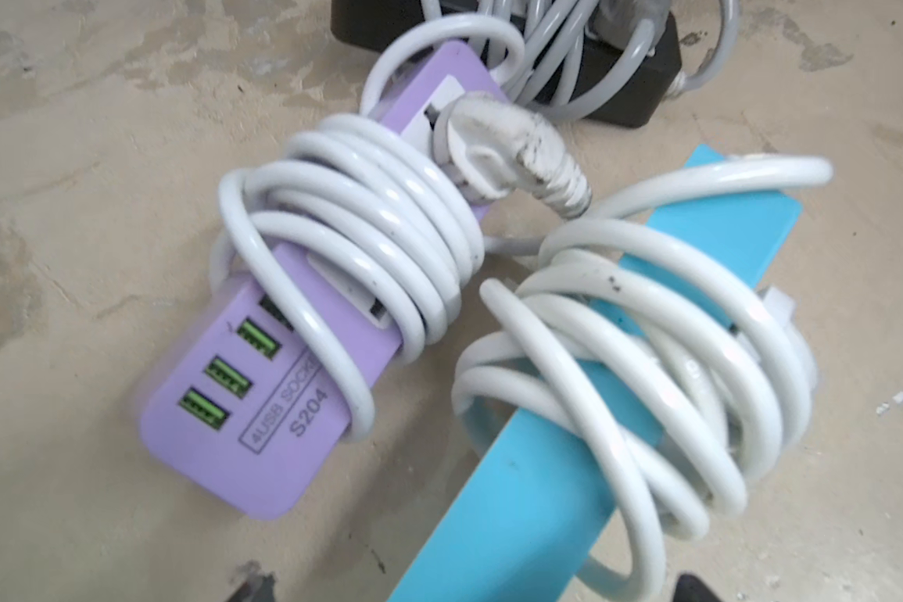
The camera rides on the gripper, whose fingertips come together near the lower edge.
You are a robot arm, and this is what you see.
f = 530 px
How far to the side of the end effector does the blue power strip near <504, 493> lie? 7mm to the right
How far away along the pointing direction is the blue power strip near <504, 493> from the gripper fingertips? 26mm
